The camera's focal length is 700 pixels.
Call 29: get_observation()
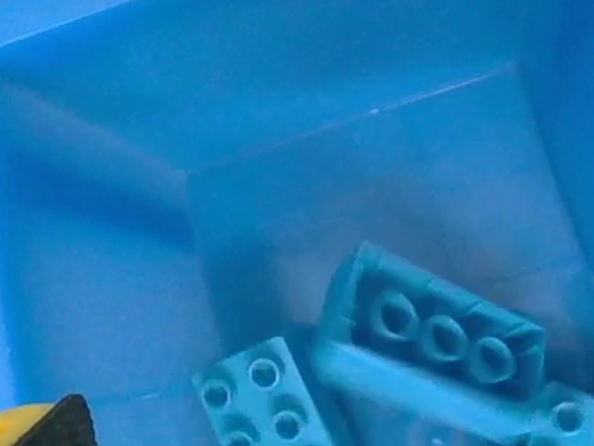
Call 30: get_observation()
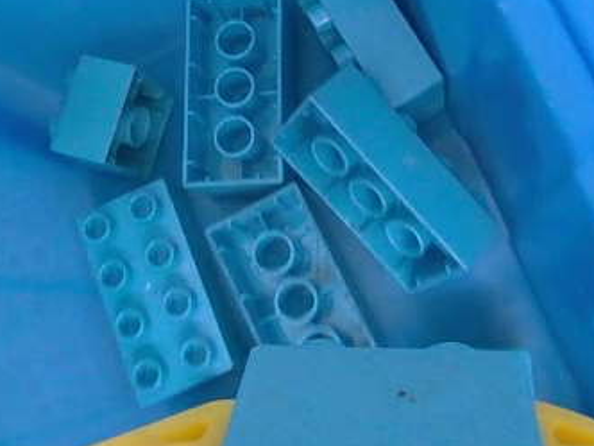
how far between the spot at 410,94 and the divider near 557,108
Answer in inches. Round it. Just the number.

3

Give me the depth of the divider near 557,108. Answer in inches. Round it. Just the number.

5

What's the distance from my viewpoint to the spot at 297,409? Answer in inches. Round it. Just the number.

3

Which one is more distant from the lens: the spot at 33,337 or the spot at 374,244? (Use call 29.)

spot at 374,244

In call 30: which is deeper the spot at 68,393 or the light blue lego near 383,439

spot at 68,393

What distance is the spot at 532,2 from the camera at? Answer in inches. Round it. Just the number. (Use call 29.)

7

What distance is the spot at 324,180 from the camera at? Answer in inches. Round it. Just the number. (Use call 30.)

8

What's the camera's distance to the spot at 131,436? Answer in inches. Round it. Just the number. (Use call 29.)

7

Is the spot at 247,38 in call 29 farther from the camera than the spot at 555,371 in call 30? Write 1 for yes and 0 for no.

0

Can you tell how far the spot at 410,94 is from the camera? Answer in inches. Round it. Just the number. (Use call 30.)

8

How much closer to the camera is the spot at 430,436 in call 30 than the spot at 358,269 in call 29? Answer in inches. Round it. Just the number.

5

